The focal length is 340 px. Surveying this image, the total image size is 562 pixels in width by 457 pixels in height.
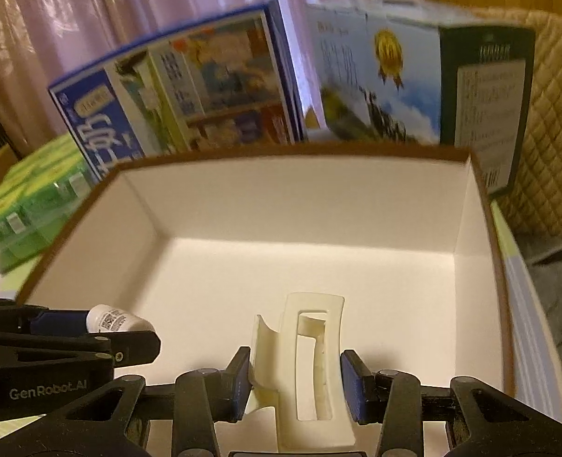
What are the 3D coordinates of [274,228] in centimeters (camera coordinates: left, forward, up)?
(0.6, 34.7, 0.0)

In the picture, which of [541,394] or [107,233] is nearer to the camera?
[541,394]

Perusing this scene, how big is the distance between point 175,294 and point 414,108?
0.963 feet

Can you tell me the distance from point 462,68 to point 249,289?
0.273 m

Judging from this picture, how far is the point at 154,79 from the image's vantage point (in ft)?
1.091

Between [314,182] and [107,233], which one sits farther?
[107,233]

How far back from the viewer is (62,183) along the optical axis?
0.420 m

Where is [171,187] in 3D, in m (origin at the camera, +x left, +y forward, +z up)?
(0.112, 0.345, 0.044)

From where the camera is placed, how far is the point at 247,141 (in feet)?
1.260

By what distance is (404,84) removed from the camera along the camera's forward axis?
280 millimetres

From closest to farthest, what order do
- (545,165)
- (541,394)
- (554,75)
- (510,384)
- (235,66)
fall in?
1. (510,384)
2. (541,394)
3. (235,66)
4. (554,75)
5. (545,165)

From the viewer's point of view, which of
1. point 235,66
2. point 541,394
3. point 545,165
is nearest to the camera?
point 541,394

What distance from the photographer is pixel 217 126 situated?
0.372 m

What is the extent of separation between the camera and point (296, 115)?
1.210 ft

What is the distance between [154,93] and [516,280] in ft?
1.352

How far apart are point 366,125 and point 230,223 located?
196 mm

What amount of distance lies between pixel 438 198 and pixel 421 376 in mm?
142

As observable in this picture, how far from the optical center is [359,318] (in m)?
0.280

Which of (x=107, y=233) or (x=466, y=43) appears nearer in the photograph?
(x=466, y=43)

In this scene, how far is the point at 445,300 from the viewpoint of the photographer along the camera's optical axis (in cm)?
27.2

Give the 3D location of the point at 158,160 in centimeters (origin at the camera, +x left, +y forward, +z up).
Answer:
(12.0, 32.5, 6.9)

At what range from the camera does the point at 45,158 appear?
1.677 ft

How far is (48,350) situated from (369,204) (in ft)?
0.847
